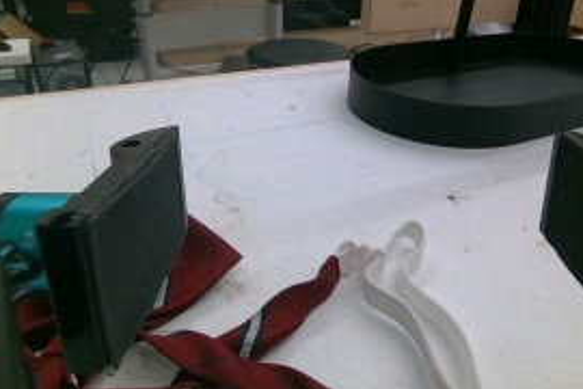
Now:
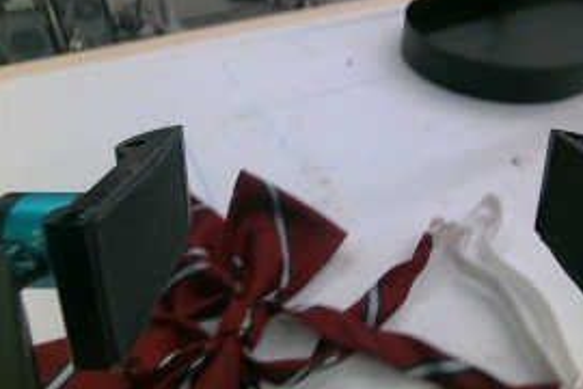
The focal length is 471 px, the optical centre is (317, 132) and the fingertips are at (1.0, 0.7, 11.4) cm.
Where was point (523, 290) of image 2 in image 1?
[441, 326]
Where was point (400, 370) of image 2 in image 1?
out of view
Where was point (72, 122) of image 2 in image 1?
out of view
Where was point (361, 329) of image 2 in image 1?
[231, 358]
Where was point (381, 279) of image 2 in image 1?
[267, 303]
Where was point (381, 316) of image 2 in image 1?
[259, 345]
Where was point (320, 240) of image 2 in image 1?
[207, 262]
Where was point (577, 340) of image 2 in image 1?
[490, 383]
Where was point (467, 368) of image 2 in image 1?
out of view
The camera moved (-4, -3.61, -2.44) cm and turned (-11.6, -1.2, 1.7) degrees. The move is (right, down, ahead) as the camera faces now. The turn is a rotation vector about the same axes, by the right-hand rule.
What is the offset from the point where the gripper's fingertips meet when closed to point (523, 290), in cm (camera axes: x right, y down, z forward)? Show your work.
In image 1: (441, 326)
Lens distortion: small
With the camera's turn undone = (441, 326) rotated by (11.6, 1.2, -1.7) degrees = (448, 219)
Shift in x = 448 - 523 = -75 px
Pixels from centre = 448 - 317 = 131 px
Depth = (focal length * move right - pixels from centre * move ahead) / shift = (471 * (-4) - 131 * (-2.44)) / (-75) = (-1884 - (-319.64)) / (-75) = -1564.36 / (-75) = 20.9 cm
Right of the camera ~ 9.2 cm
Down from the camera ~ 7.1 cm
Offset = (right, down, depth) - fingertips = (9.2, 7.1, 20.9) - (1.0, 0.7, 11.4) = (8.2, 6.4, 9.5) cm
Is that point where the fingertips would close? no
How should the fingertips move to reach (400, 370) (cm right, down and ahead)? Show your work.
In image 1: out of view, so can't triangulate
Depth ~ 17.4 cm
Right of the camera = (x - centre x) * depth / focal length = (400 - 317) * 17.4 / 471 = 3.1 cm
Down from the camera = (y - centre y) * depth / focal length = (370 - 132) * 17.4 / 471 = 8.8 cm
Offset = (right, down, depth) - fingertips = (3.1, 8.8, 17.4) - (1.0, 0.7, 11.4) = (2.1, 8.1, 6.0) cm
Is that point where the fingertips would close? no
